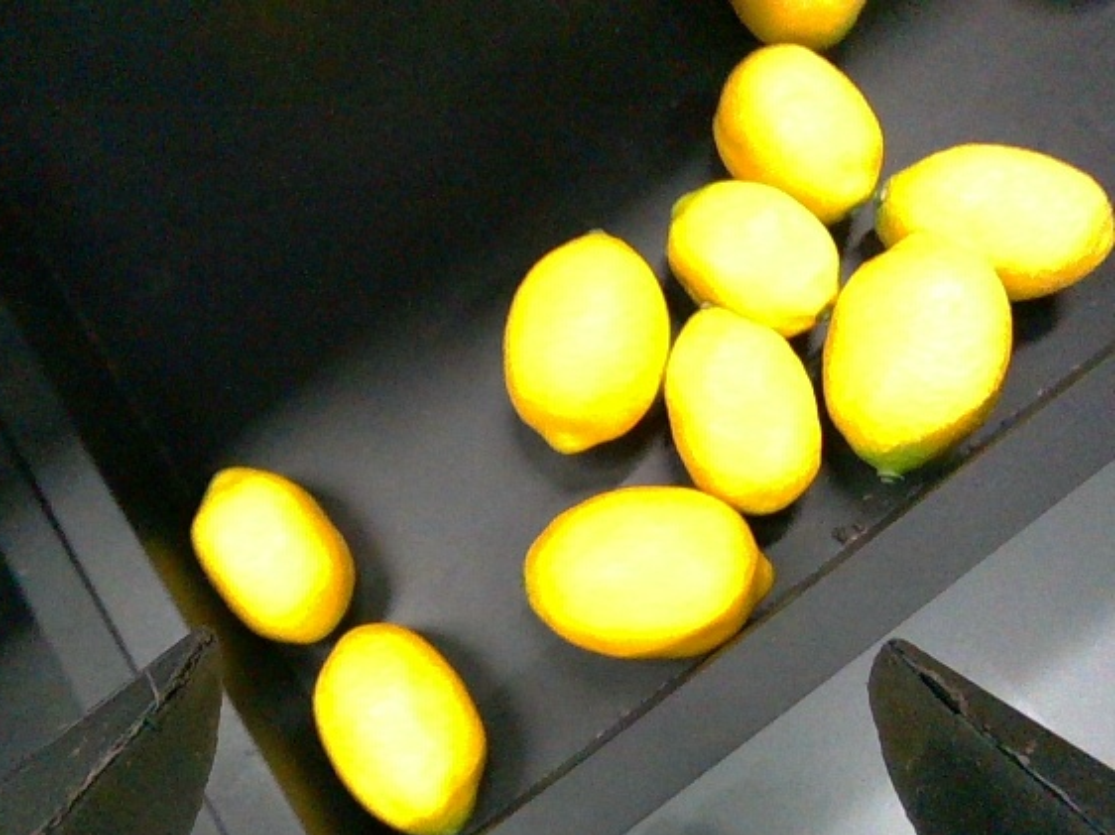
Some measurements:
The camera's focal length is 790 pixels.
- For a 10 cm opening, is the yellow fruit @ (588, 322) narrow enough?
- Yes.
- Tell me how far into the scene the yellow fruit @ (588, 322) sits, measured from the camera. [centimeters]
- 29.6 cm.
